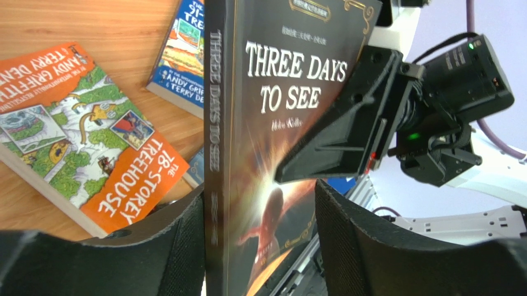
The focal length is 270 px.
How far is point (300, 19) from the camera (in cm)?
13.6
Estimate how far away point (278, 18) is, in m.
0.123
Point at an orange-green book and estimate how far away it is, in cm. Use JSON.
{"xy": [85, 148], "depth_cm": 26.9}
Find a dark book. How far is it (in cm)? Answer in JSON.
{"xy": [284, 45], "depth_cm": 13.4}
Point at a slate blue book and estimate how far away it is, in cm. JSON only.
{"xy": [192, 176], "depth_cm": 38.0}
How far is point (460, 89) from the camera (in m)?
0.229
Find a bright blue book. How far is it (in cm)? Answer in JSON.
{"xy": [176, 76], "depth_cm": 38.8}
